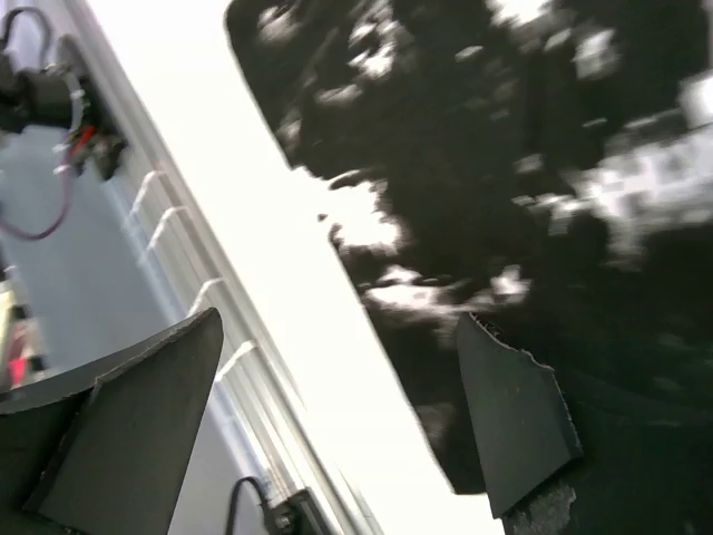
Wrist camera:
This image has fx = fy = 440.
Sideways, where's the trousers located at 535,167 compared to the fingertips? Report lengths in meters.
right 0.079 meters
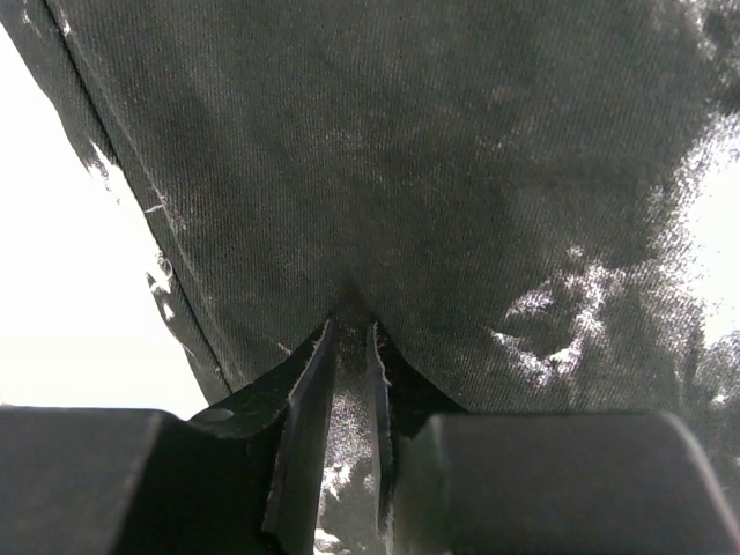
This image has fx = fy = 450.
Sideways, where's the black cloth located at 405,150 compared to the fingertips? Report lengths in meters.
right 0.014 meters
